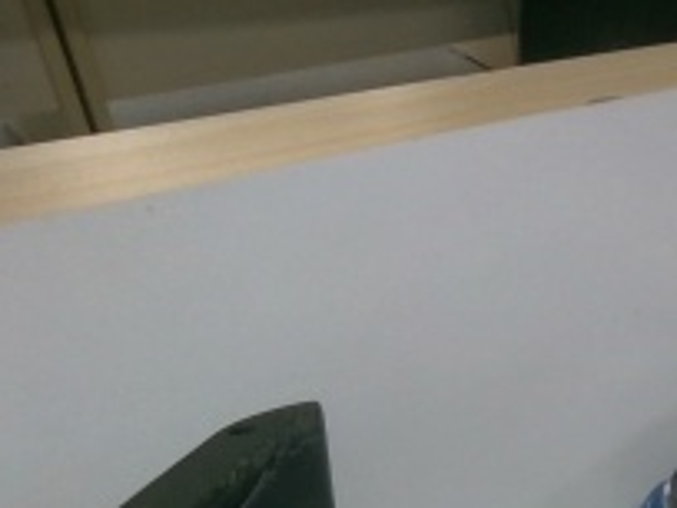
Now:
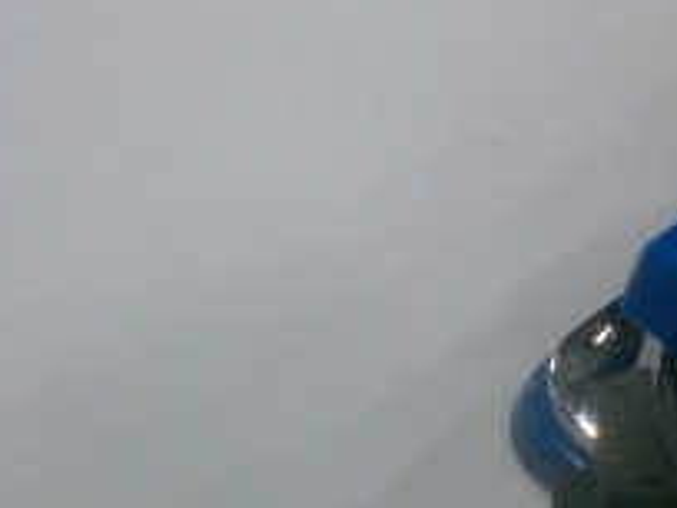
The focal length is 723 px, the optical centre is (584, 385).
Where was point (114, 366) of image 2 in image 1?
[353, 452]
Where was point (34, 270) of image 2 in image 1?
[305, 377]
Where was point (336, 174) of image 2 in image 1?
[514, 327]
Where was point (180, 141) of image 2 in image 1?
[406, 293]
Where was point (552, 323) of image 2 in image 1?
[670, 456]
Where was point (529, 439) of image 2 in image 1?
out of view
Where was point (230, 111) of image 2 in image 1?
[442, 273]
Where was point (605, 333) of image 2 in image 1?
out of view
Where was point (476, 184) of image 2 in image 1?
[618, 343]
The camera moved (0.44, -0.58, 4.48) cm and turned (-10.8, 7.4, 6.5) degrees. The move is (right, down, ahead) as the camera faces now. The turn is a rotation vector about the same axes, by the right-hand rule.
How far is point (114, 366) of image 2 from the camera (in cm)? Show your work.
In image 1: (353, 452)
Lens distortion: small
Without the rotation = (353, 452) rotated by (10.8, -7.4, -6.5) degrees = (248, 348)
Disparity in x = 248 - 114 = 134 px
Pixels from centre = 248 - 584 = -336 px
Depth = (focal length × move right - pixels from centre × move ahead) / disparity = (723 × 0.44 - (-336) × 4.48) / 134 = (318.12 - (-1505.28)) / 134 = 1823.4 / 134 = 13.6 cm
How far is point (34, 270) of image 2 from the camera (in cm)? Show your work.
In image 1: (305, 377)
Lens distortion: small
Without the rotation = (305, 377) rotated by (10.8, -7.4, -6.5) degrees = (179, 274)
Disparity in x = 179 - 34 = 145 px
Pixels from centre = 179 - 584 = -405 px
Depth = (focal length × move right - pixels from centre × move ahead) / disparity = (723 × 0.44 - (-405) × 4.48) / 145 = (318.12 - (-1814.4)) / 145 = 2132.52 / 145 = 14.7 cm
